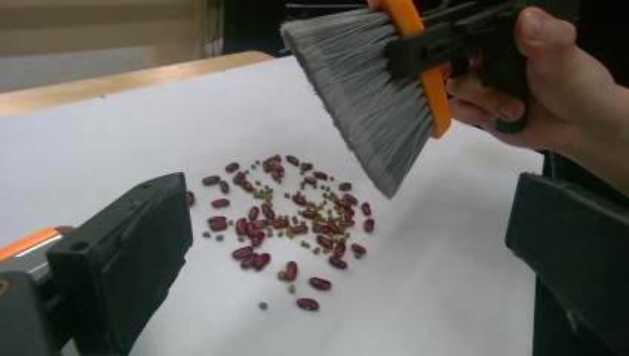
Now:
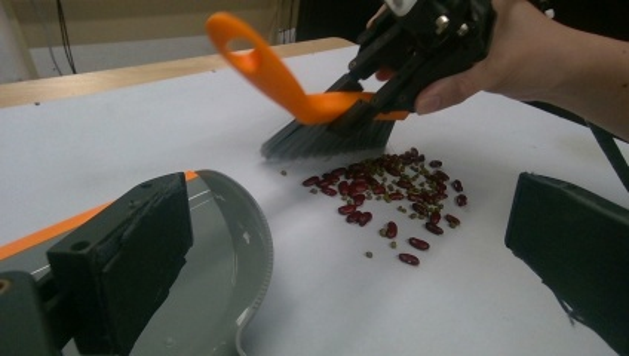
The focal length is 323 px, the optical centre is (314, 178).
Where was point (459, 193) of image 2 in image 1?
[367, 217]
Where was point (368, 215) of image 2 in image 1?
[266, 257]
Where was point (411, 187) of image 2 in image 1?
[317, 216]
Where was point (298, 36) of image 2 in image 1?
[225, 47]
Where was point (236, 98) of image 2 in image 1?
[127, 129]
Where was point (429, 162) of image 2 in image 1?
[338, 185]
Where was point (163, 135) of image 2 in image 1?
[23, 183]
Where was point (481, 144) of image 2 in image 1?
hidden
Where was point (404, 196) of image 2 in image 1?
[308, 228]
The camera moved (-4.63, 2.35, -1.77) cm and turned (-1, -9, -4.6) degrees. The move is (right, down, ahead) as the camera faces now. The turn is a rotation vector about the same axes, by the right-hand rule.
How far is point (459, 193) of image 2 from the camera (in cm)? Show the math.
Same point in image 1: (367, 217)
Lens distortion: small
With the camera's turn undone = (367, 217) rotated by (1, 9, 4.6) degrees = (417, 219)
Shift in x = 417 − 459 = -42 px
Pixels from centre = 417 − 314 = 103 px
Depth = (focal length × move right − pixels from centre × move ahead) / shift = (323 × (-4.63) − 103 × (-1.77)) / (-42) = (-1495.49 − (-182.31)) / (-42) = -1313.18 / (-42) = 31.3 cm
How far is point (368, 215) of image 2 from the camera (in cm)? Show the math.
Same point in image 1: (266, 257)
Lens distortion: small
With the camera's turn undone = (266, 257) rotated by (1, 9, 4.6) degrees = (311, 248)
Shift in x = 311 − 368 = -57 px
Pixels from centre = 311 − 314 = -3 px
Depth = (focal length × move right − pixels from centre × move ahead) / shift = (323 × (-4.63) − (-3) × (-1.77)) / (-57) = (-1495.49 − 5.31) / (-57) = -1500.8 / (-57) = 26.3 cm
